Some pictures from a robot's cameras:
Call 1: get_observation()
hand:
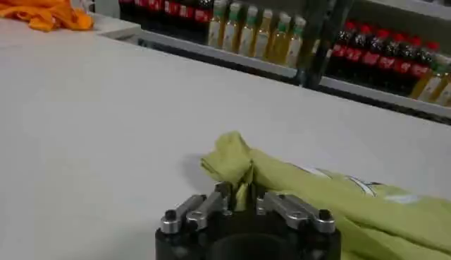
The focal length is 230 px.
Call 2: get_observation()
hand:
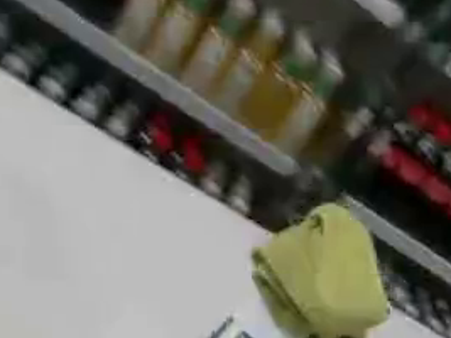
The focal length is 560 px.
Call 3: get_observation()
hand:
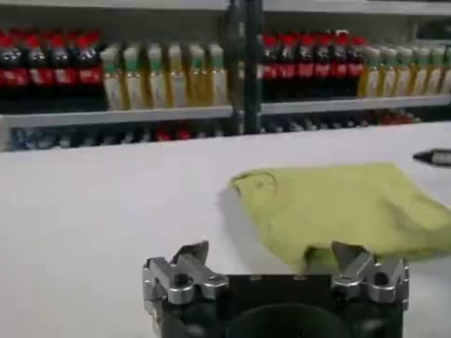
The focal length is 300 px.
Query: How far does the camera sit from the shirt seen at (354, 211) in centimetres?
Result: approx. 35.9cm
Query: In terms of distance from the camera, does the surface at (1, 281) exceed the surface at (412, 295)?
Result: yes
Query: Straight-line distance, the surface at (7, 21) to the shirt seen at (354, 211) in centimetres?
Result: approx. 142.4cm
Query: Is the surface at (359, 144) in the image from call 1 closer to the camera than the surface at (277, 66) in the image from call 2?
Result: yes
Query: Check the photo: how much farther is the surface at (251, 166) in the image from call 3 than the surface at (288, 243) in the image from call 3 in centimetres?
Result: approx. 20.4cm
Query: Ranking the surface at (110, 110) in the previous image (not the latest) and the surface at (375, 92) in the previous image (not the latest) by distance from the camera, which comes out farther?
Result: the surface at (110, 110) in the previous image (not the latest)
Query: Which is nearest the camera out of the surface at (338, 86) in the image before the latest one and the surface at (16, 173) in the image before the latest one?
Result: the surface at (16, 173) in the image before the latest one
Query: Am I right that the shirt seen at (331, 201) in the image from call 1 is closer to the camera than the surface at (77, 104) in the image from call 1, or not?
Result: yes
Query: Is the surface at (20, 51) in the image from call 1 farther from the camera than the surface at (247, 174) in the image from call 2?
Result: no
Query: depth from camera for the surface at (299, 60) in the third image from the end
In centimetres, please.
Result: approx. 102.0cm
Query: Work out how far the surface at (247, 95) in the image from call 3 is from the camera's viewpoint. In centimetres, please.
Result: approx. 102.3cm
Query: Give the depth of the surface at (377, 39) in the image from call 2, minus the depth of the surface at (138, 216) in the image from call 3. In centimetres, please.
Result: 71.1cm
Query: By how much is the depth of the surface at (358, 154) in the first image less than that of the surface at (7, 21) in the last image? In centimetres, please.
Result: 86.4cm
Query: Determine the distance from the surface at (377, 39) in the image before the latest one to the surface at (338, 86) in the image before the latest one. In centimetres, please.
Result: approx. 12.0cm
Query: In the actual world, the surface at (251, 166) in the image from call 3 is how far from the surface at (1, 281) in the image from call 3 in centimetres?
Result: approx. 34.8cm
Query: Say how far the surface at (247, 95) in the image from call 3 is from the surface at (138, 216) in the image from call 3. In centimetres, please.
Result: approx. 72.7cm
